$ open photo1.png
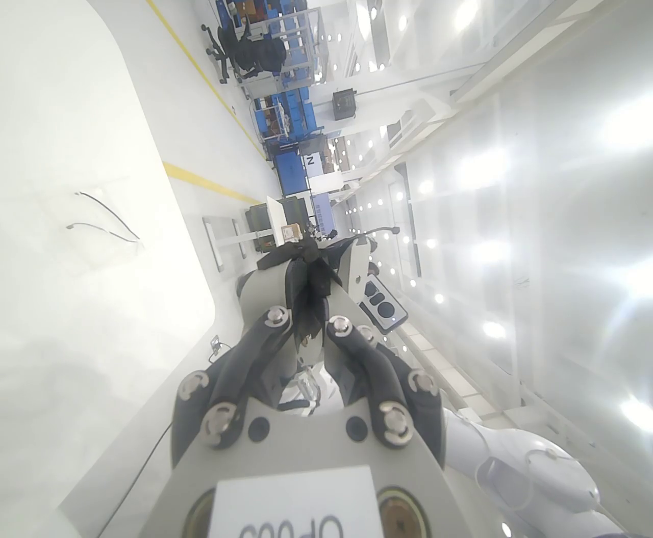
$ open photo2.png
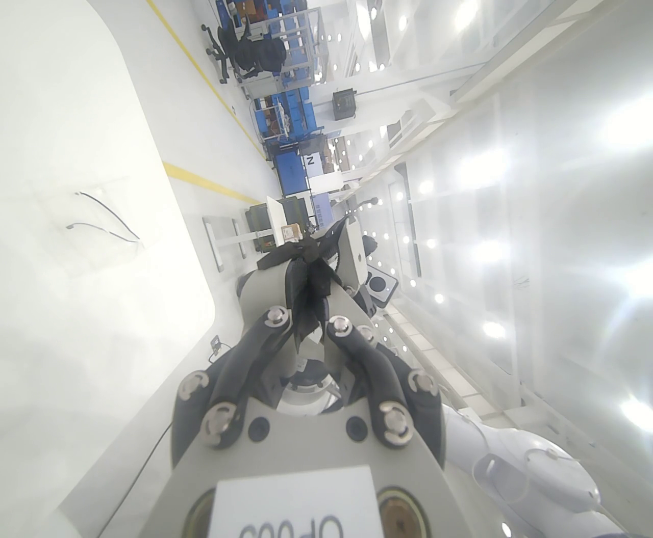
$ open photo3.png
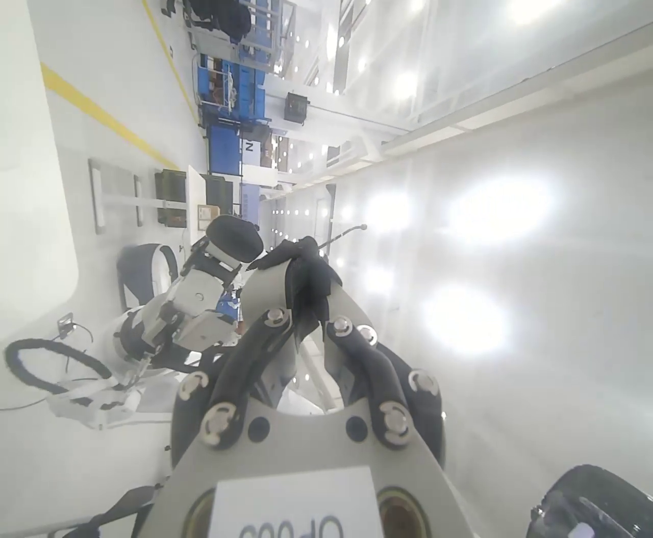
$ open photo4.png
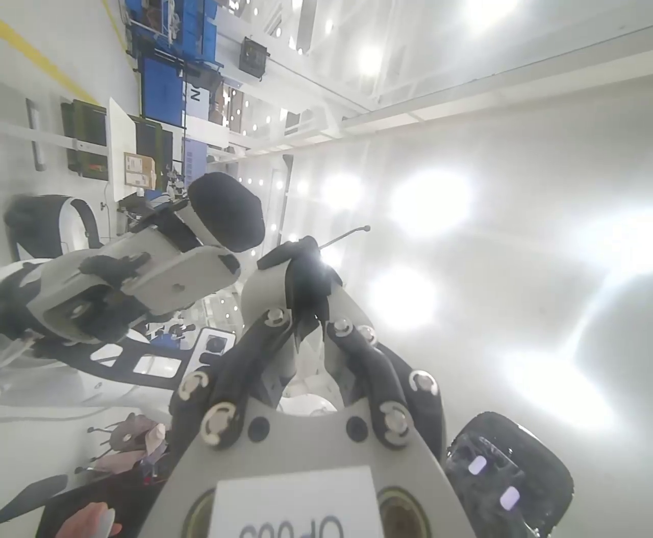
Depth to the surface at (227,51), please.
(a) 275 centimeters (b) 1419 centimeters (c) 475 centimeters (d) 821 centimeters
(c)
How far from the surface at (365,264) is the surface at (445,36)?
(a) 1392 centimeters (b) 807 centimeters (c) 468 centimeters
(c)
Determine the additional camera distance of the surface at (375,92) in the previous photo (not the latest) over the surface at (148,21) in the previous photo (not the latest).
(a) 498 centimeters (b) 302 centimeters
(b)
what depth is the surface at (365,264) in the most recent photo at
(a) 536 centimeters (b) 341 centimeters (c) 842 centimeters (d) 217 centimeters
(a)
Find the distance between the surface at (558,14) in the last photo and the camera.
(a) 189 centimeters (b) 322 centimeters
(b)
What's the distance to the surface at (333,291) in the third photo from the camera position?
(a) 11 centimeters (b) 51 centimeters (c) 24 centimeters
(a)
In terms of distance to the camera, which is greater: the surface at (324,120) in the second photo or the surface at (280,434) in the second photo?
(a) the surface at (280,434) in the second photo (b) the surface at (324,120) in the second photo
(b)
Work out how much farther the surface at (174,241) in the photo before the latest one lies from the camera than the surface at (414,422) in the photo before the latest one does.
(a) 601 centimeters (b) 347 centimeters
(b)
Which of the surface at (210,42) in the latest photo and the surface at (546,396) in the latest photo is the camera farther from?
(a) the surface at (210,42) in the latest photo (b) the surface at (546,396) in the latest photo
(a)
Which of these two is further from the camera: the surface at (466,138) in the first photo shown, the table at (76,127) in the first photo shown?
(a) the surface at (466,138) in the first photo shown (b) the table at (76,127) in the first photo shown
(a)
